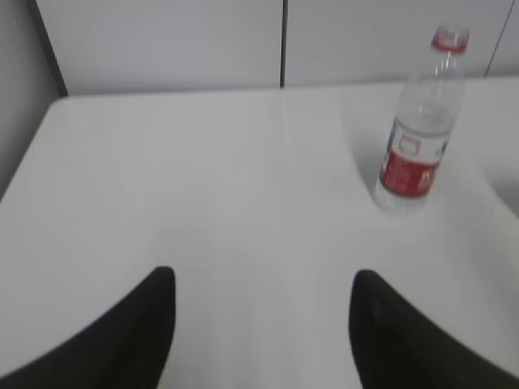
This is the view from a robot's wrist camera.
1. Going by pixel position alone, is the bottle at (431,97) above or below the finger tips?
In the image, the bottle at (431,97) is above the finger tips.
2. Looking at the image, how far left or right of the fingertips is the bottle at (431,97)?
Maybe 17 centimeters to the right.
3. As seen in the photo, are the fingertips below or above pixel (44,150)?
In the photo, the fingertips are below pixel (44,150).
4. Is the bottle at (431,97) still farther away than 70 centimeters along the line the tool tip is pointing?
no
